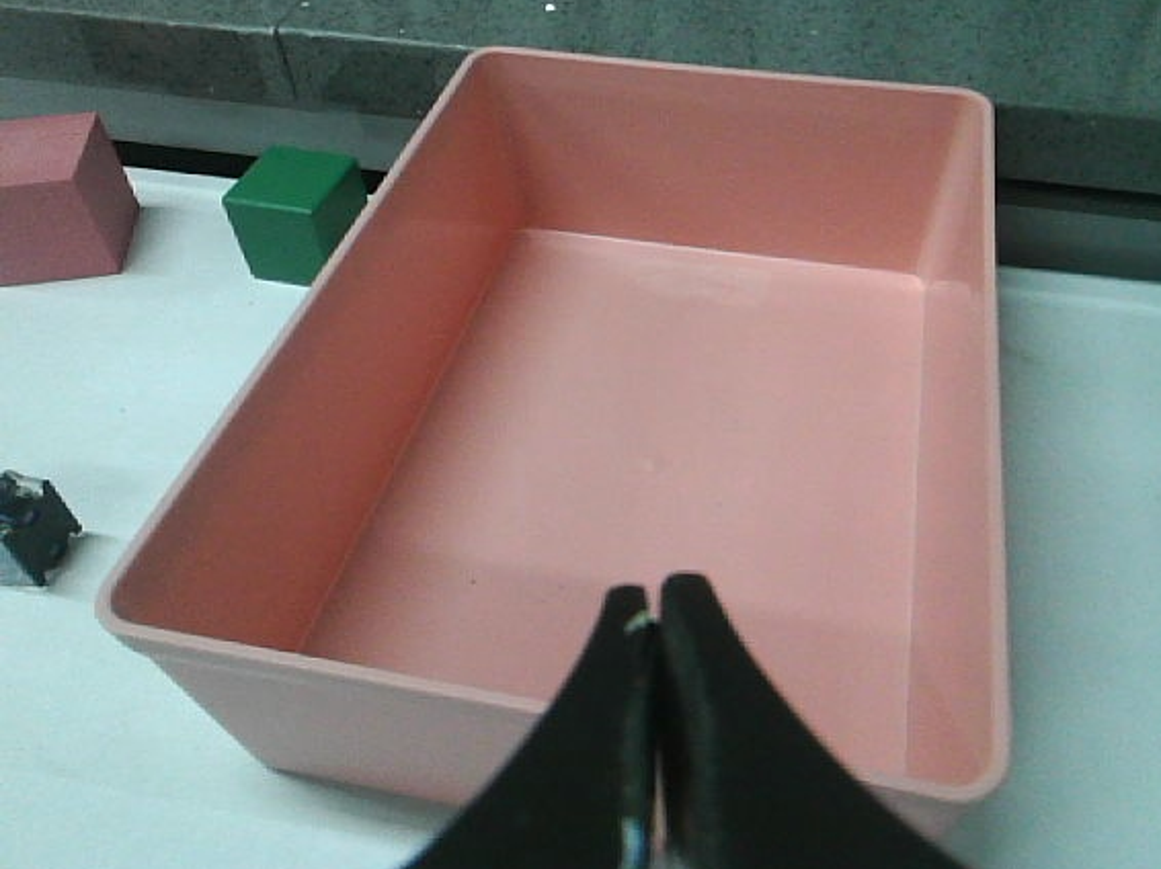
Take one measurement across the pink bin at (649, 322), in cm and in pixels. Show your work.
Real span ~ 24.0 cm
Edge pixels: (228, 410), (998, 457)
Span in the image = sqrt((998 - 228)**2 + (457 - 410)**2) = 771 px
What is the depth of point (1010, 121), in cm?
46.3
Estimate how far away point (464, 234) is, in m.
0.479
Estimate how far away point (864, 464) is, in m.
0.430
